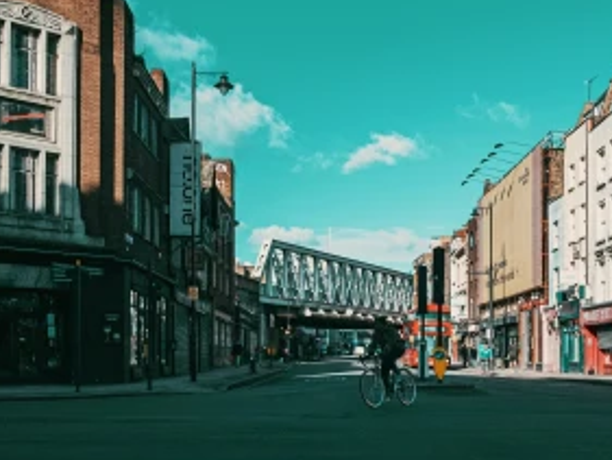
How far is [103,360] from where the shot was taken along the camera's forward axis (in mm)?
34149

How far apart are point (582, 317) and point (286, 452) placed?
146 feet

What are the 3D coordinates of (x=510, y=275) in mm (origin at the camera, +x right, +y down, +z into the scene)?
(14126, 3179, 73842)

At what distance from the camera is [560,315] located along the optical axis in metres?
57.8

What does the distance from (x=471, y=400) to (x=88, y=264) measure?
48.6 feet

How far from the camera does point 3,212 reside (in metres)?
31.5

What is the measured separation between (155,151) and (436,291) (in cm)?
1596

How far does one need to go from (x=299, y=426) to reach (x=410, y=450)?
13.2 feet

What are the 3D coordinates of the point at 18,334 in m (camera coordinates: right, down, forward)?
(-8.44, 3.09, 32.09)

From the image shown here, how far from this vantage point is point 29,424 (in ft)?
52.1

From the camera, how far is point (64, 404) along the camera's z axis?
2300cm

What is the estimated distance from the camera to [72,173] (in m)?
33.5

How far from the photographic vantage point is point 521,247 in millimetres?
69562

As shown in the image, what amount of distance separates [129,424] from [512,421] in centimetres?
553

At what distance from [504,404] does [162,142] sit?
1187 inches

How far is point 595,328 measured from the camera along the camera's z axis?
51275mm

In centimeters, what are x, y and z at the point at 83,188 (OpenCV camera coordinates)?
(-688, -127, 3385)

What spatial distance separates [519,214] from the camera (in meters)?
70.3
